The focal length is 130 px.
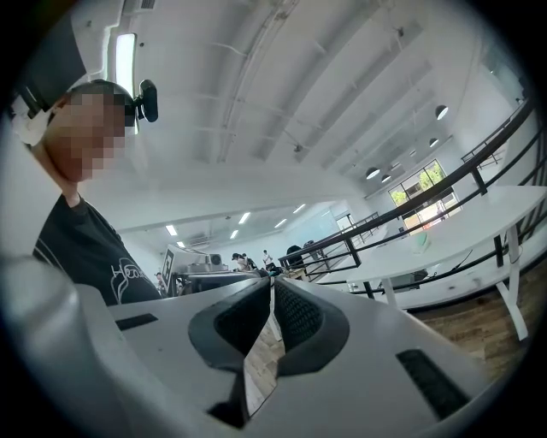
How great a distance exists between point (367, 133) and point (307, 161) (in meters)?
2.795

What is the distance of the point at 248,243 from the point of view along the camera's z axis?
776.9cm

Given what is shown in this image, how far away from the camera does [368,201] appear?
23.809ft

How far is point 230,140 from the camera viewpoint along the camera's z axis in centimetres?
250.2

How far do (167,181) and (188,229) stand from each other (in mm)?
4078

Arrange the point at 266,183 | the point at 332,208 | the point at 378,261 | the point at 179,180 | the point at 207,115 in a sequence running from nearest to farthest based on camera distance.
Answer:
the point at 378,261 → the point at 207,115 → the point at 179,180 → the point at 266,183 → the point at 332,208

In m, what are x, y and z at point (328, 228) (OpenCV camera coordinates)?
(3.067, 0.653, 6.784)

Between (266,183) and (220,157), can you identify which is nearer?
(220,157)

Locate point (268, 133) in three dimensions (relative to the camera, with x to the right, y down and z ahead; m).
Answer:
(-0.111, -2.187, 3.015)

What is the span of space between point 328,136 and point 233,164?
10.964ft

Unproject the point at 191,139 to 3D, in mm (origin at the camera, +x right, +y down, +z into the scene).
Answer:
(-1737, -1652, 2254)

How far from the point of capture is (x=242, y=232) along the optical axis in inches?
296.46

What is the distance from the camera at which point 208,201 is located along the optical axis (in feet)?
8.815

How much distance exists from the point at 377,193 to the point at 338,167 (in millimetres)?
3602

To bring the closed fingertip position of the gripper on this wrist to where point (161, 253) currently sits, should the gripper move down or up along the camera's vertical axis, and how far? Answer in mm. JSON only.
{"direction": "down", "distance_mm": 2081}

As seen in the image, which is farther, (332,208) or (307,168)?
(332,208)

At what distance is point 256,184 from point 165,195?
2.253 metres

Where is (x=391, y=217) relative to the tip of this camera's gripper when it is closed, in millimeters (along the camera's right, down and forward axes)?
(1177, -46, 912)

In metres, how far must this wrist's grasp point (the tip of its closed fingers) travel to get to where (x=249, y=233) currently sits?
7.694

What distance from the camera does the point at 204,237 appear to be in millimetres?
7001

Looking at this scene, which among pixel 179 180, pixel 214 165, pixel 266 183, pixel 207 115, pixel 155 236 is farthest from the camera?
pixel 155 236

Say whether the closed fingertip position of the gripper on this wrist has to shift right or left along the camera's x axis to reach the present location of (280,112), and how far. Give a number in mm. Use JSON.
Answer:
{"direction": "right", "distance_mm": 184}

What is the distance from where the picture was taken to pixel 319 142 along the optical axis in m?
4.003

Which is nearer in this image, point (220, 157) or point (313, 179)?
point (220, 157)

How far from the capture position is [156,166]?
2.319 metres

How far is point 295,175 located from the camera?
4.410 meters

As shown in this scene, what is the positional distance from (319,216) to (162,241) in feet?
27.814
